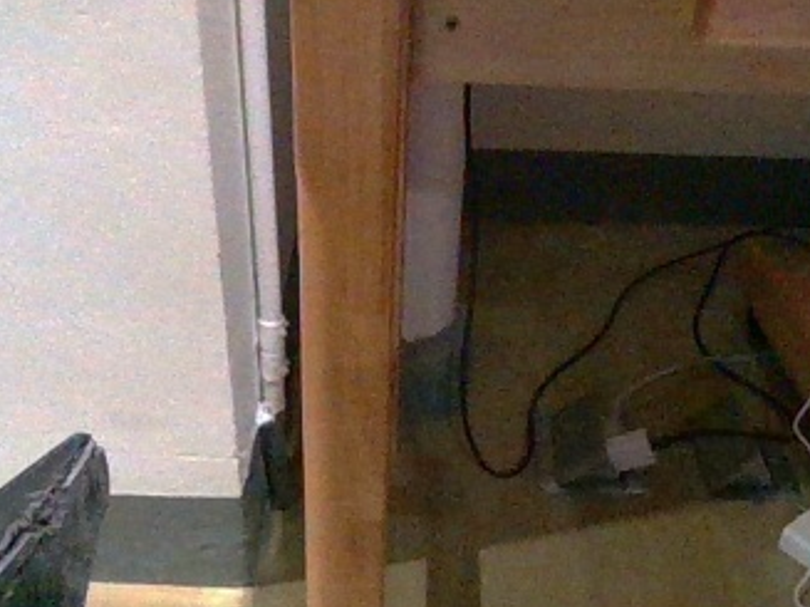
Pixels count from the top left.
**Question:** What side-to-side motion aligns the claw with the table leg? (Unit: cm)
**Answer:** left by 3.0

**Question:** Project the fingertip-to-table leg vector onto the approach axis: how long is it? (Unit: cm) Digits only.
**Answer:** 25.8

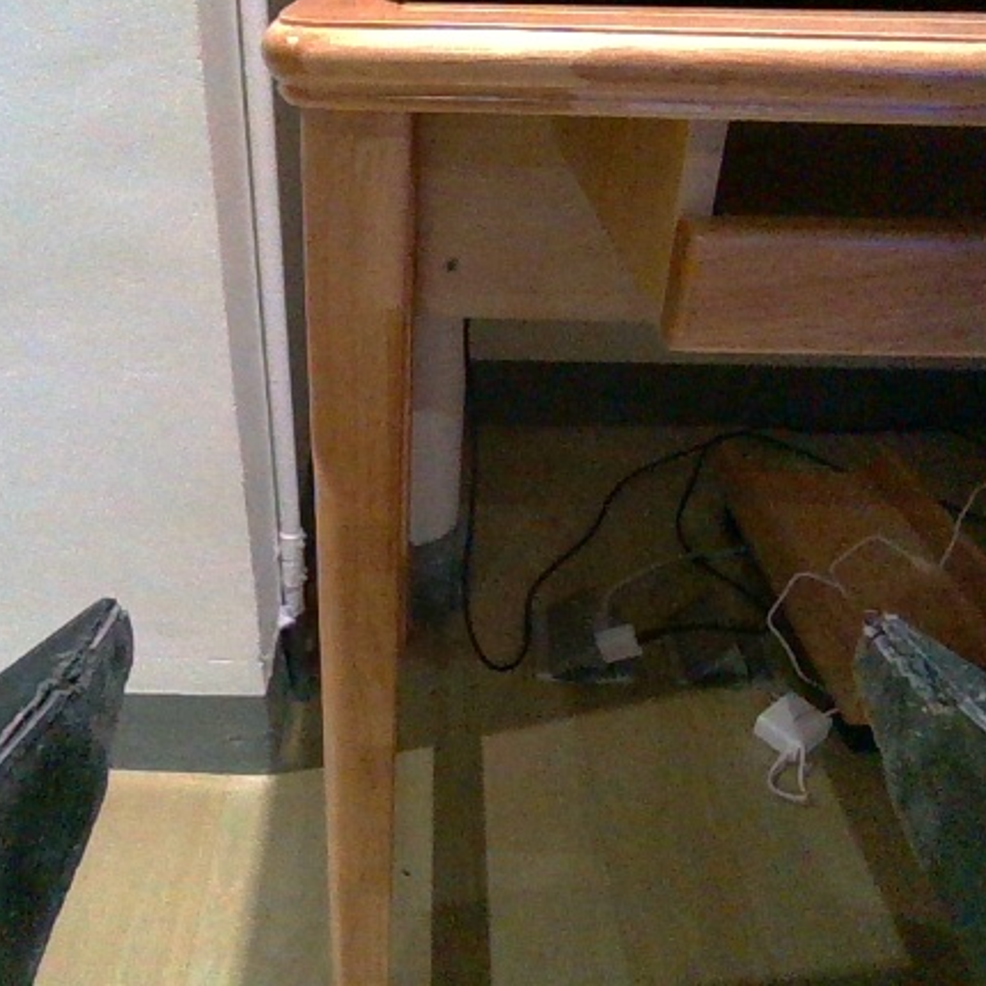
**Question:** What side-to-side motion aligns the claw with the bench leg at <361, 551>? (Unit: cm)
**Answer:** left by 3.1

**Question:** Project the fingertip-to-bench leg at <361, 551> vector onto the approach axis: how long is it? (Unit: cm) Digits only.
**Answer:** 25.1

